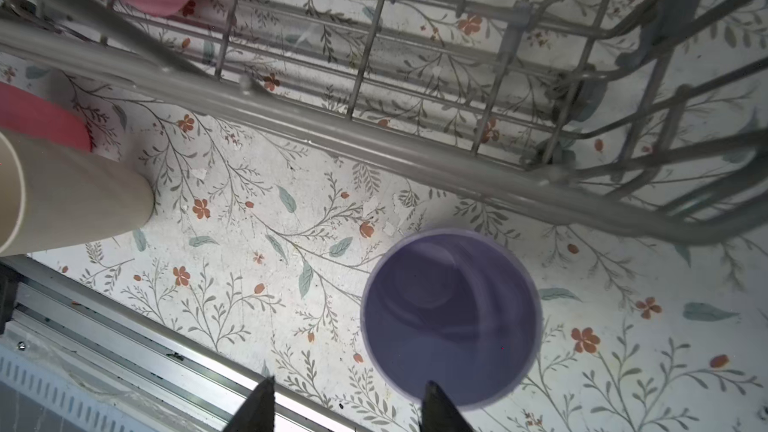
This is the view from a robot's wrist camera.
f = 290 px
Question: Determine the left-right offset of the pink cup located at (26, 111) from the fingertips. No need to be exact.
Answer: 26 cm to the left, more or less.

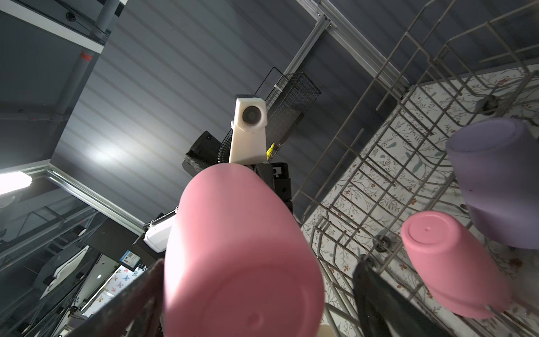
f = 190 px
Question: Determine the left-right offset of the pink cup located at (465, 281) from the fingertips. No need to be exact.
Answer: 22 cm to the right, more or less.

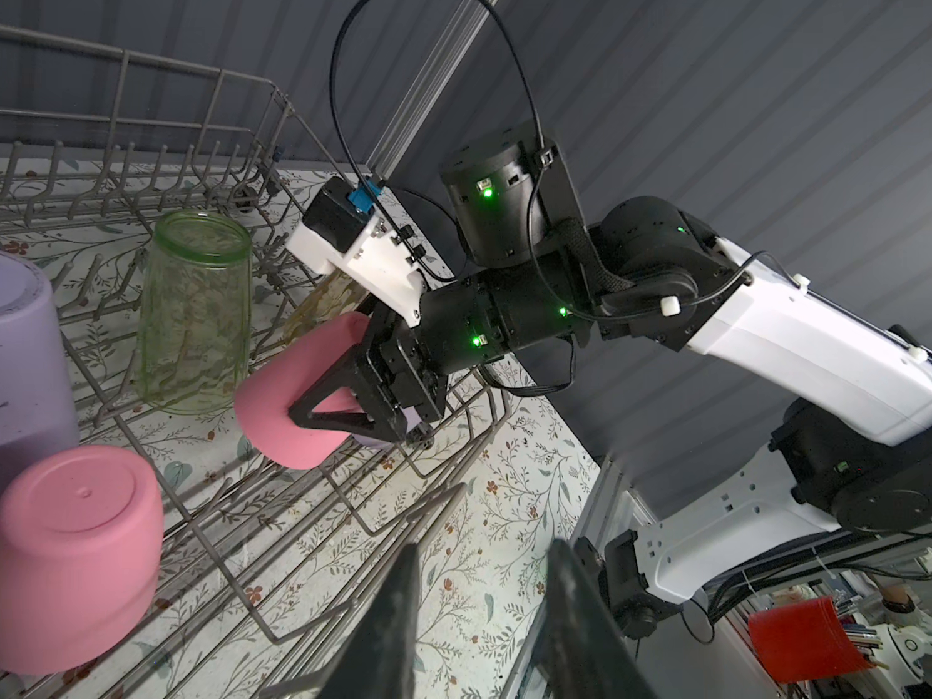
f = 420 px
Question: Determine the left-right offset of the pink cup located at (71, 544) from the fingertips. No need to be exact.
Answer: 19 cm to the left, more or less.

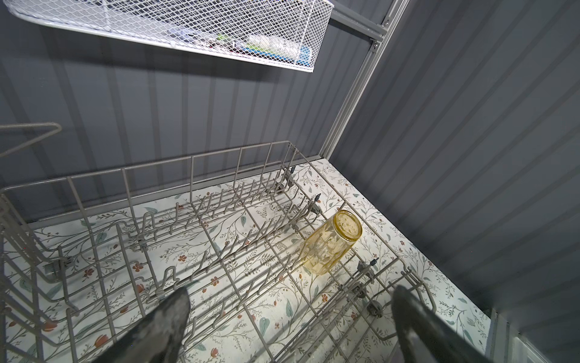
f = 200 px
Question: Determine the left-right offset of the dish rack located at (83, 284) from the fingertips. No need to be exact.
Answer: 34 cm to the left, more or less.

